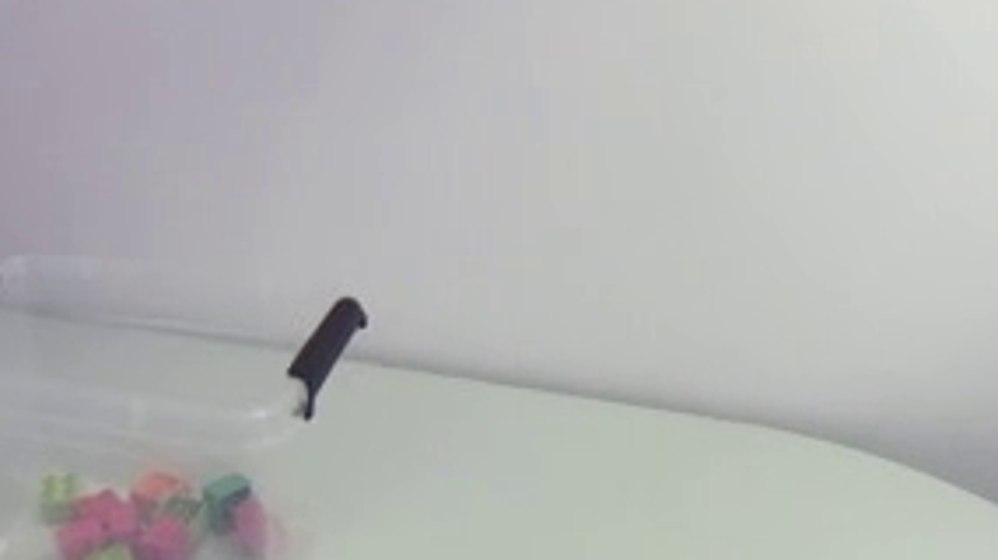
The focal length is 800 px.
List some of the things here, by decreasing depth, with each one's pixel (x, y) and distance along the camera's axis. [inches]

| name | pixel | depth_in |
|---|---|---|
| small colorful block | [57, 491] | 16.2 |
| small colorful block | [250, 523] | 15.6 |

